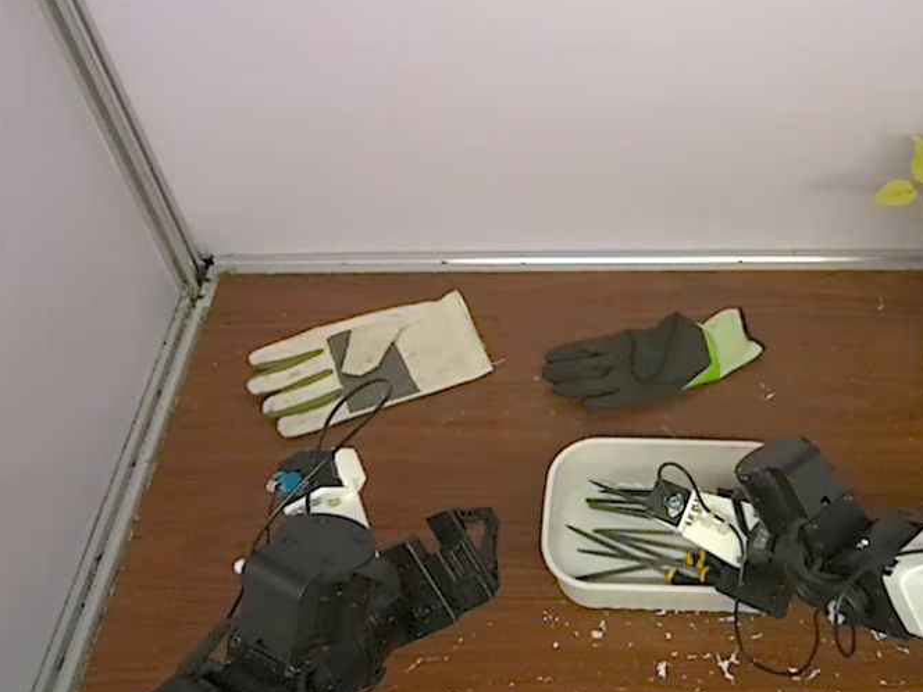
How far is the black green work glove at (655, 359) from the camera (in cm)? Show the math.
Edge pixels: (554, 384), (756, 334)
Actual size: about 24.1 cm
Size in the image = sqrt((756 - 554)^2 + (384 - 334)^2) = 208 px
Focal length: about 1010 px
Depth = focal length * actual size / size in the image = 1010 * 24.1 / 208 = 117.0 cm
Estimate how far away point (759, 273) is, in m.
1.248
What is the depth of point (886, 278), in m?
1.225
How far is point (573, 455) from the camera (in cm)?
98.5
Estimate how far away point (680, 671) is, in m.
0.913
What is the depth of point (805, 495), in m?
0.718
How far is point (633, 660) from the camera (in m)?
0.922
